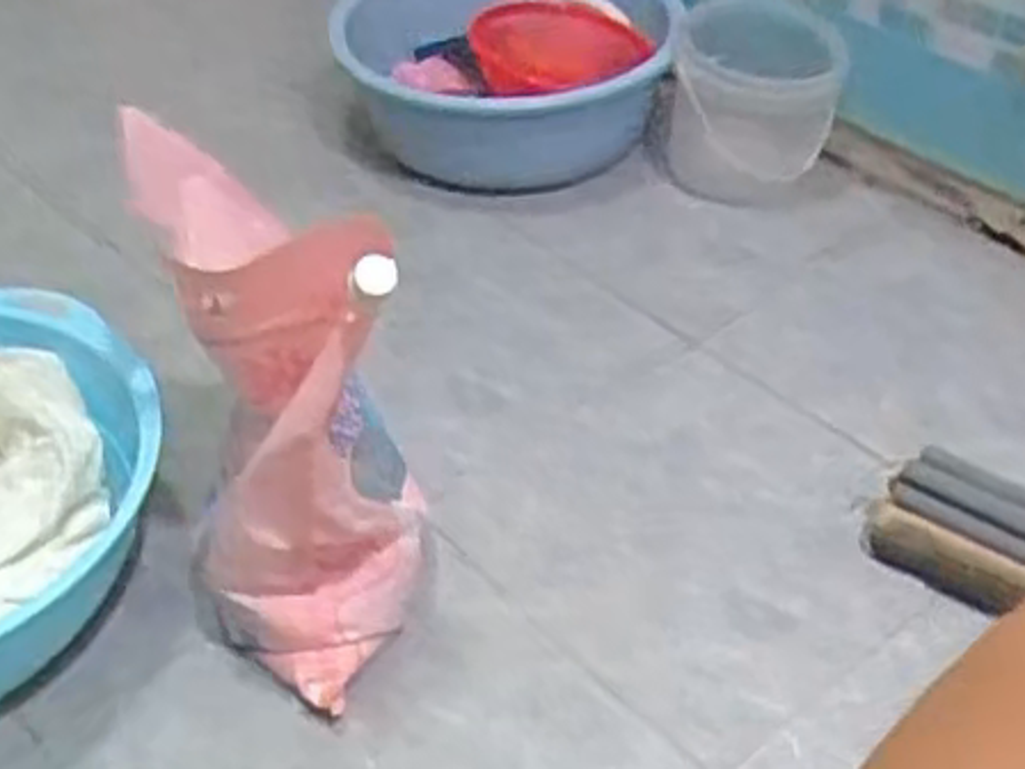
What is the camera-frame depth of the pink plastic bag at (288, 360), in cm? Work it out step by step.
Edge pixels: (222, 164), (324, 714)
Actual size parallel to the image plane ≈ 35.2 cm
Size in the image = sqrt((324 - 222)^2 + (714 - 164)^2) = 559 px
Focal length ≈ 1400 px
Depth = focal length * actual size / size in the image = 1400 * 35.2 / 559 = 88.2 cm
